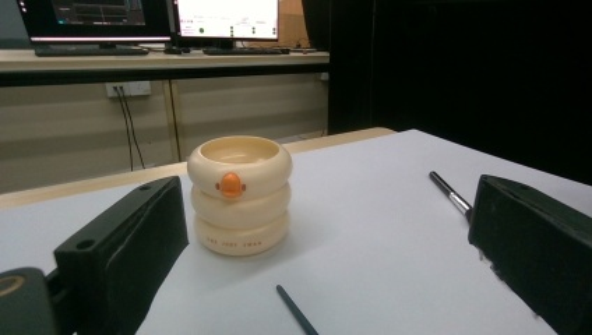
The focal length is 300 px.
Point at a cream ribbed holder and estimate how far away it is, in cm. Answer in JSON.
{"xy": [226, 190], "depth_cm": 25.9}
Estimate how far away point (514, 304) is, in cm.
26.1
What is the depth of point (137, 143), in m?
1.40
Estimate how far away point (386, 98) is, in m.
1.53
